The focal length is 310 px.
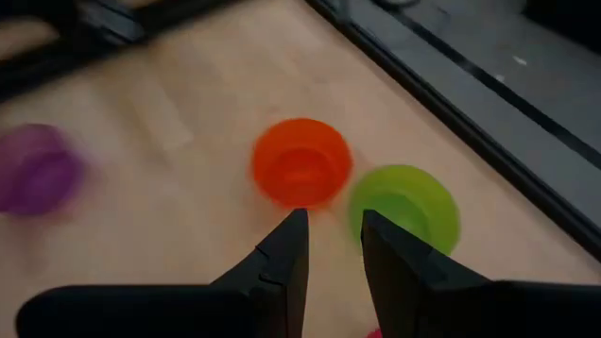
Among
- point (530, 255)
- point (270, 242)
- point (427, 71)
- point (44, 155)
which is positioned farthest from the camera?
point (427, 71)

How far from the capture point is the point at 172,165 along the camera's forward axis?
0.412 metres

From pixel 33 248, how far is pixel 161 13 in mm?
423

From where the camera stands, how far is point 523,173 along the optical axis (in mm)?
387

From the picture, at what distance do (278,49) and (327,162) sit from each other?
0.761ft

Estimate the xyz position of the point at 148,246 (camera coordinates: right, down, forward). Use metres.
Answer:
(-0.178, 0.092, 0.361)

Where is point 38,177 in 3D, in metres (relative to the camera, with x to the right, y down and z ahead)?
(-0.341, 0.010, 0.399)

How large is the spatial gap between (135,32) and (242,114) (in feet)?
0.808

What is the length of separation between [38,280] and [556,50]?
2.110 meters

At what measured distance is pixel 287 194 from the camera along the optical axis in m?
0.388

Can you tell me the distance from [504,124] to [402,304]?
1.547m

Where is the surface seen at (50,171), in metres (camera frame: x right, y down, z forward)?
(-0.328, 0.003, 0.403)

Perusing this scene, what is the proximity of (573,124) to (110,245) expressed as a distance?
1.736 metres

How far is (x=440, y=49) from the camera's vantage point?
1548 millimetres

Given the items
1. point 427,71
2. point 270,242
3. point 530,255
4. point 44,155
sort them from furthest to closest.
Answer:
1. point 427,71
2. point 44,155
3. point 530,255
4. point 270,242

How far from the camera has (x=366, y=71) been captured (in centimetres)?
49.0

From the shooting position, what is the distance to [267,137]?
0.389m

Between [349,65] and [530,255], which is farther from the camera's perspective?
[349,65]

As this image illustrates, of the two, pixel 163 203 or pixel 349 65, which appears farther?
pixel 349 65

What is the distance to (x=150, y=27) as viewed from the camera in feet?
1.731

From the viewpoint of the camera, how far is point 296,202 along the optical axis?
380 millimetres

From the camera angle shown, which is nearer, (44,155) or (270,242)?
(270,242)

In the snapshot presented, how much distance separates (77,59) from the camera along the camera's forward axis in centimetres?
49.8
